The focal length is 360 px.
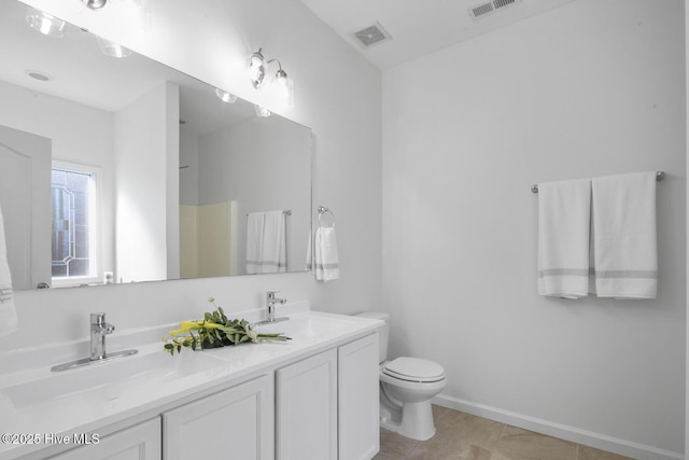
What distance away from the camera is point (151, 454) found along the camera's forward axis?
0.93 metres

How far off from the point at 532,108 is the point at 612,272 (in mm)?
1122

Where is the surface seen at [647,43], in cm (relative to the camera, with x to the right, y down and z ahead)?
(170, -104, 203)

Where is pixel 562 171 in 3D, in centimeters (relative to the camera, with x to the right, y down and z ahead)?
(136, -36, 226)

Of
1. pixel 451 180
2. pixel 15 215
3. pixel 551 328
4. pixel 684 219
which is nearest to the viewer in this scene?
pixel 15 215

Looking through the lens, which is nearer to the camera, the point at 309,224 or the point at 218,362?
the point at 218,362

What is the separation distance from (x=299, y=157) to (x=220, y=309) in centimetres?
105

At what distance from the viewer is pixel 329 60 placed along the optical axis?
2.49 m

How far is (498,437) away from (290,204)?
6.30ft

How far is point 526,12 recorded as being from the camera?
235 centimetres

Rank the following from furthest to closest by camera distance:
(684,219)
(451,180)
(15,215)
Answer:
1. (451,180)
2. (684,219)
3. (15,215)

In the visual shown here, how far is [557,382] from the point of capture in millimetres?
2252

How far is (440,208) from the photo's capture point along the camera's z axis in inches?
107

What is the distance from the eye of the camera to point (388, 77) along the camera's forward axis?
302 cm

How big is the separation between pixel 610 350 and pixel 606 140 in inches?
48.1

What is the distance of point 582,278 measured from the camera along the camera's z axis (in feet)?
6.87

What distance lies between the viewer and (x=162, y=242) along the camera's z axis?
151cm

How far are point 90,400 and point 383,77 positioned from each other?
9.43 ft

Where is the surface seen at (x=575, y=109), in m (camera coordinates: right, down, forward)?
(1.42, -0.74, 2.23)

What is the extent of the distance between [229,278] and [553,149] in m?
2.10

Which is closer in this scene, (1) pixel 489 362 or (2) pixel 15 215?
(2) pixel 15 215

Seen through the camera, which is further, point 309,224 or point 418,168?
point 418,168

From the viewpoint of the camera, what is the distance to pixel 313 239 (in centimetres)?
230
